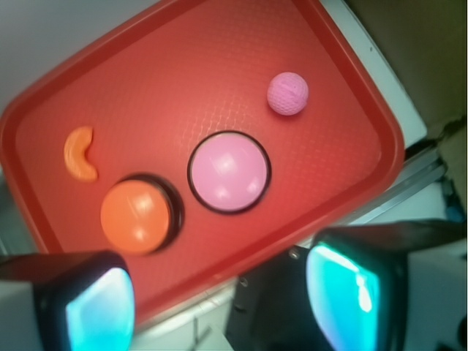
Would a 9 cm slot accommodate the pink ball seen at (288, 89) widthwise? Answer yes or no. yes
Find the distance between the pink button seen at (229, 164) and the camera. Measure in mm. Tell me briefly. The camera sees the pink button seen at (229, 164) at a depth of 232 mm.
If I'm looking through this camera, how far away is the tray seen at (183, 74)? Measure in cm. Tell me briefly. The tray seen at (183, 74) sits 27 cm from the camera.
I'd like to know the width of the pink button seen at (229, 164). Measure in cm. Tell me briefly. The pink button seen at (229, 164) has a width of 8 cm.
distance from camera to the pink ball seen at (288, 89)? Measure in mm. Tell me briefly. The distance between the lens and the pink ball seen at (288, 89) is 223 mm.
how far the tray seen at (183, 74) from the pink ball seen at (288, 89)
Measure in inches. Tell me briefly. Straight-line distance, the tray seen at (183, 74) to the pink ball seen at (288, 89): 5 in.
